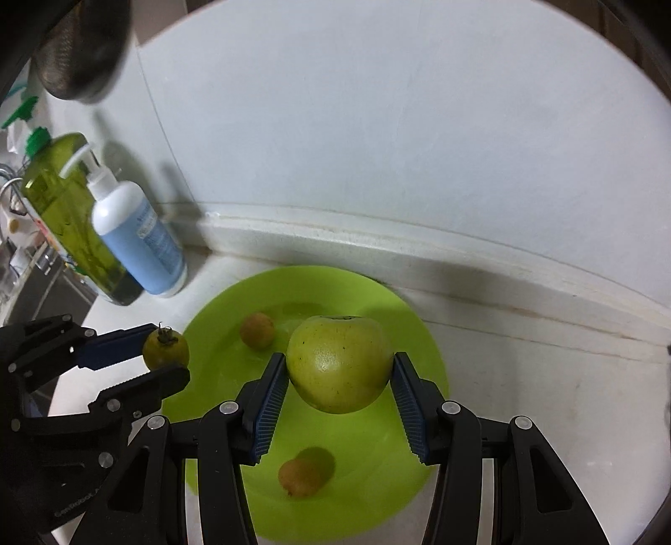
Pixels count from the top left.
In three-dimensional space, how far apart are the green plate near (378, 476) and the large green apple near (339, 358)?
0.103 metres.

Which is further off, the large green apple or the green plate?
The green plate.

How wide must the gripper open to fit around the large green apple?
0.045 metres.

